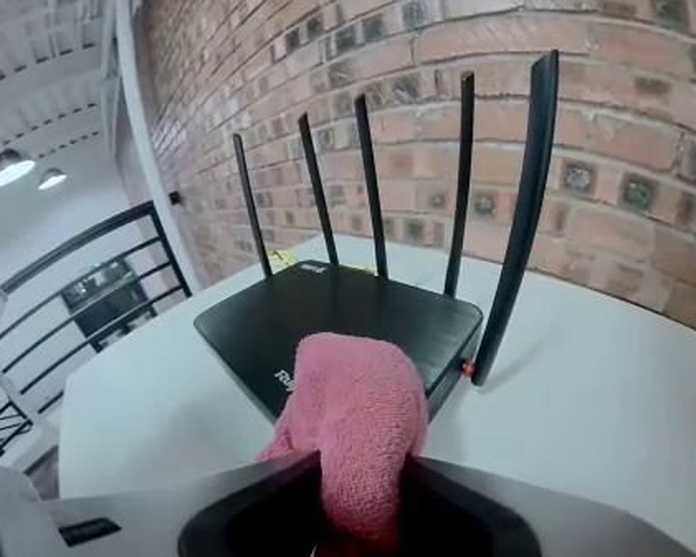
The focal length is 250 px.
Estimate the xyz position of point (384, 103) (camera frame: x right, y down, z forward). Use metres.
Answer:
(0.058, -0.309, 0.406)

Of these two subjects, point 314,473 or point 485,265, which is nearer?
point 314,473

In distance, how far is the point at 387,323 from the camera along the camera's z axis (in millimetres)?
201

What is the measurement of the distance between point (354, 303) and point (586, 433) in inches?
8.90

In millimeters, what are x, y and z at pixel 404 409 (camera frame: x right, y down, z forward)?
(22, 52, 88)

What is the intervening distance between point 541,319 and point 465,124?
219 millimetres

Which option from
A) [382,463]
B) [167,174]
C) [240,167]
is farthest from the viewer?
[167,174]

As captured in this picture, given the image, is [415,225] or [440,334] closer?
[440,334]

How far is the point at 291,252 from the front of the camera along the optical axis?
0.556 m

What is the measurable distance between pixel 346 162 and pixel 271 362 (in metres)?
0.460

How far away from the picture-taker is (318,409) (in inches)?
3.97

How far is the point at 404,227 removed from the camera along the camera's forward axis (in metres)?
0.485

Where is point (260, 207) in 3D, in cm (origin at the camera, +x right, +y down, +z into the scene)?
(-29.4, -24.5, 83.4)

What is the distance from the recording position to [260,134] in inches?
26.51

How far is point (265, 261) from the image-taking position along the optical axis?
33.1 cm

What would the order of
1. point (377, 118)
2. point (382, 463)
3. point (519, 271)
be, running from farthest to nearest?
point (377, 118), point (519, 271), point (382, 463)

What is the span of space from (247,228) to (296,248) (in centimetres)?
50.9

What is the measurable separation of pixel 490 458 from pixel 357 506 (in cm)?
11.9

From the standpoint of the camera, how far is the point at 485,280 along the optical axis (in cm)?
33.2

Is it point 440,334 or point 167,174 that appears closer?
point 440,334

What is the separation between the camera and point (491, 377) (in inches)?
7.15

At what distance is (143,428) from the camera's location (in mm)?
179

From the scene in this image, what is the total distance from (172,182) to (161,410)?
6.015ft
